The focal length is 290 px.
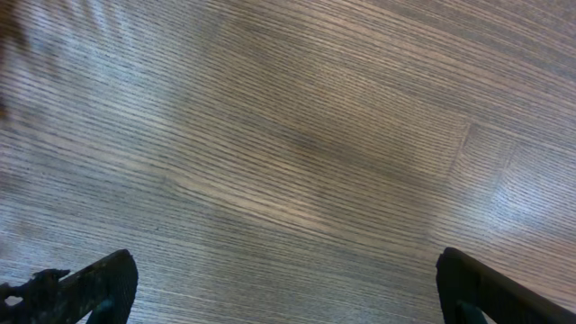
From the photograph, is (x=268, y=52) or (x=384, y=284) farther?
(x=384, y=284)

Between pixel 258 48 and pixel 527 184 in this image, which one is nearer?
pixel 258 48

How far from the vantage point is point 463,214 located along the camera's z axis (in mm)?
191

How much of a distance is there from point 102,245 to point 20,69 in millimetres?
100

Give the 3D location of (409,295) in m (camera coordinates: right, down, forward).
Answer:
(0.080, 0.087, 0.191)

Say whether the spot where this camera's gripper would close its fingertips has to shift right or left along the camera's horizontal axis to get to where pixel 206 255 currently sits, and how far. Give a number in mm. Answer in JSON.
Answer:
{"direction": "left", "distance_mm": 47}

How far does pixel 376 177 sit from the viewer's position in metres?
0.180

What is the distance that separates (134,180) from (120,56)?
6.7cm

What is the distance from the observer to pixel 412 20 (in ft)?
0.572

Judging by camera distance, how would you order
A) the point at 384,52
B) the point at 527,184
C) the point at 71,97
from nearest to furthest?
the point at 71,97
the point at 384,52
the point at 527,184

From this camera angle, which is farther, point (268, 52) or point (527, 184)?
point (527, 184)

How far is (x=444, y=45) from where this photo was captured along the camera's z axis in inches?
7.03

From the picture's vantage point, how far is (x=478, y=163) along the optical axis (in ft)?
0.621

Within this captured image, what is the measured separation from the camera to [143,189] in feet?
0.531

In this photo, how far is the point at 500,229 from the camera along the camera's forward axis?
7.73 inches

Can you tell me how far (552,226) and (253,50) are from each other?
0.233m

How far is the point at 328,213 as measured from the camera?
0.584ft

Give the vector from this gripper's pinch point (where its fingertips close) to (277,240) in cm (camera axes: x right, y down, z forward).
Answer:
(-0.5, 1.3, 8.0)

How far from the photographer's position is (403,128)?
7.08 inches

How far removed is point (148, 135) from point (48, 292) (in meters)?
0.104

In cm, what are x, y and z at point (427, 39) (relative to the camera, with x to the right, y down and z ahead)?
(8.5, -7.6, 17.7)

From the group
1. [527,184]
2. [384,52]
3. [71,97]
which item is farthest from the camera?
[527,184]

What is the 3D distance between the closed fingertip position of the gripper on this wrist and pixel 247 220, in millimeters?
80

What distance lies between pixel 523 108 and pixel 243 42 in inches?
7.26

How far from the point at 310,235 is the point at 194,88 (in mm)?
108

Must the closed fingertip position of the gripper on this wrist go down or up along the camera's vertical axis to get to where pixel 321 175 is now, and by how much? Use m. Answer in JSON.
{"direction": "up", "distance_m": 0.026}

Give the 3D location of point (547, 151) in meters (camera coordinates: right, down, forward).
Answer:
(0.176, -0.008, 0.196)
